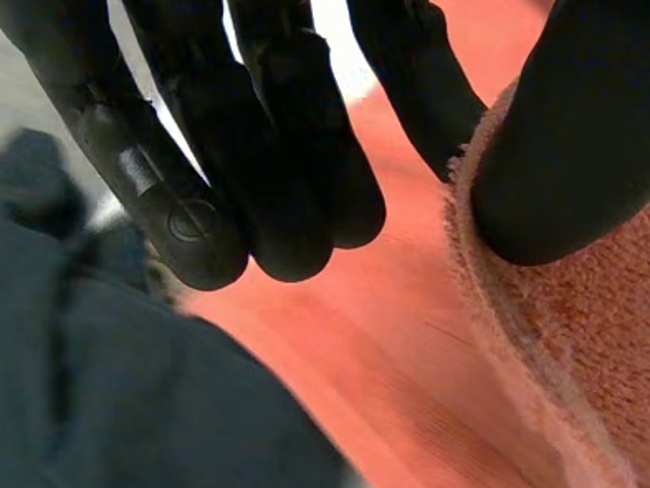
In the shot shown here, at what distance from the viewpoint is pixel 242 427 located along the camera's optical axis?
258mm

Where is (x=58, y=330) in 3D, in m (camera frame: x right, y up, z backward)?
(-0.114, -0.037, -0.284)

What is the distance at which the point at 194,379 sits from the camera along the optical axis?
0.881ft

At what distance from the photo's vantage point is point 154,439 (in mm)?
250

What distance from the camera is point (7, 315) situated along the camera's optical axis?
295 millimetres

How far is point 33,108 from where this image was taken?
640 mm

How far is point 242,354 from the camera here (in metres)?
0.281

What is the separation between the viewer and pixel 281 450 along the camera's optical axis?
10.05 inches

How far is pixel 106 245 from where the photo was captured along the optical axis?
383 mm

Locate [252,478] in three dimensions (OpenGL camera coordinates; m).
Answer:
(-0.028, -0.091, -0.247)

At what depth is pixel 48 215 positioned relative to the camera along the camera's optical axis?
15.01 inches

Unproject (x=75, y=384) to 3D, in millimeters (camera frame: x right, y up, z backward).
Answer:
(-101, -57, -265)
